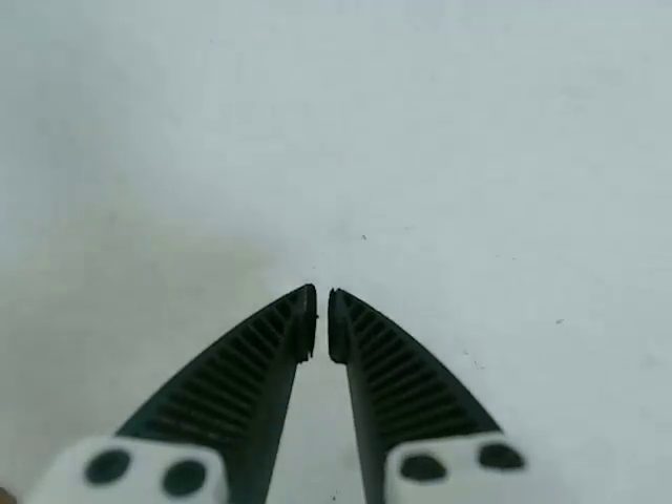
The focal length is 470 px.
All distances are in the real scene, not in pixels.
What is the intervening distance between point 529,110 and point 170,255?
0.130 m

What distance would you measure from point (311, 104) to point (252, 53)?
2.3 centimetres

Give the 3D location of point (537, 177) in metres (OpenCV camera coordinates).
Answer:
(0.062, -0.024, 0.154)

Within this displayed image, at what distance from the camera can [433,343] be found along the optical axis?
17.2cm

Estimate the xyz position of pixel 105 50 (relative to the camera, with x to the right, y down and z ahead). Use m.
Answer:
(-0.076, -0.064, 0.151)

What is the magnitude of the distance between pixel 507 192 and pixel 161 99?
11.7 cm

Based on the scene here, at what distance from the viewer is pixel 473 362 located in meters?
0.172

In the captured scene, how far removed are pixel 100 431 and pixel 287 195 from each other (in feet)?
0.411

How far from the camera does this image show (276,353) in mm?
109

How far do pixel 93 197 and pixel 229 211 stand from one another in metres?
0.048

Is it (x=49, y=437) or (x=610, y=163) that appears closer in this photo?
(x=610, y=163)

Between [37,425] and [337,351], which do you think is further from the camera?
[37,425]

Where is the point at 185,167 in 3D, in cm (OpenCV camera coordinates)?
(-5.4, -2.9, 16.0)

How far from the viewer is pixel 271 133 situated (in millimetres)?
156

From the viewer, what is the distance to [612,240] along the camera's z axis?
157 mm

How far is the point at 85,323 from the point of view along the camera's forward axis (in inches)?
7.10

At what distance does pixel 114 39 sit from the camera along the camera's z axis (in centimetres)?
14.9

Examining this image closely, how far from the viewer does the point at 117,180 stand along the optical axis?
0.535 feet

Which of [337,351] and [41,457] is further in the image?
[41,457]

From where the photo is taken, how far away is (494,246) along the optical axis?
161 mm

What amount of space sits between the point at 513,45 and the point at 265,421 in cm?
12.8
